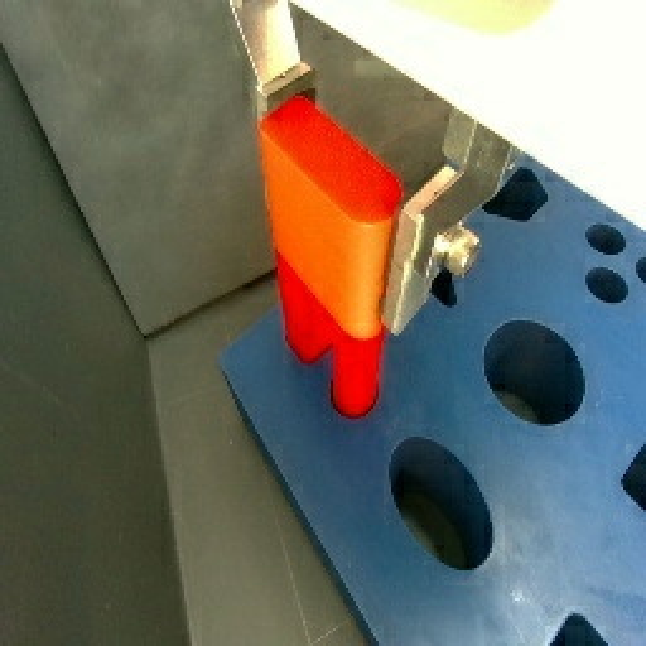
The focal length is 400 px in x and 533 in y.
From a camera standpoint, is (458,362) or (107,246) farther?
(107,246)

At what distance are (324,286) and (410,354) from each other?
7.3 cm

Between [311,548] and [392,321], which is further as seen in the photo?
[311,548]

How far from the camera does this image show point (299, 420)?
0.18 metres

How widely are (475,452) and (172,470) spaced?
167mm

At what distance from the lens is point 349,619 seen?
0.602ft

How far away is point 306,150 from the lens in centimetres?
12.2

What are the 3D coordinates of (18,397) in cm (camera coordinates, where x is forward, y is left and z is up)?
(16.1, 12.2, -2.2)

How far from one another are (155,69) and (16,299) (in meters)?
0.15

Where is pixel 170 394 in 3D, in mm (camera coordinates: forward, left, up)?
(257, 94, -34)

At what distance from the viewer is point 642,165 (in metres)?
0.06

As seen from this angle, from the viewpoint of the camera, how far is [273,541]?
20.5cm

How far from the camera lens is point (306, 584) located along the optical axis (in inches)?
7.60

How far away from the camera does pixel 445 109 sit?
0.31 m

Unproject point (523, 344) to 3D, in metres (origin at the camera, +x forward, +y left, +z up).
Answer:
(0.201, -0.106, -0.007)

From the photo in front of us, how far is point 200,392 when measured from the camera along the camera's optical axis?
0.26m

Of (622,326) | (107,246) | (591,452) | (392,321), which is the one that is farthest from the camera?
(107,246)

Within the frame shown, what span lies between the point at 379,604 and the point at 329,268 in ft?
0.30

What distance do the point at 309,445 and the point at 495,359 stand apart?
0.351ft

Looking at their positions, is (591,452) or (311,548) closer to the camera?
(591,452)

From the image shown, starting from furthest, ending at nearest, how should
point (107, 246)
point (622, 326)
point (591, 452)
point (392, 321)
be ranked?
point (107, 246), point (622, 326), point (591, 452), point (392, 321)

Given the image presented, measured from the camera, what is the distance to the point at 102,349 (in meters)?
0.23

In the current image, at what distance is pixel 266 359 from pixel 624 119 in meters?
0.16
